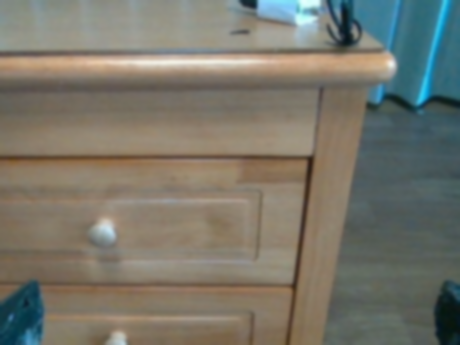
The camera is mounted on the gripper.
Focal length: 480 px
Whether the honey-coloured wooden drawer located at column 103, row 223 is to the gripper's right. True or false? false
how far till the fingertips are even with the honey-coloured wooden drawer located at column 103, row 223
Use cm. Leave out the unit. 28.5
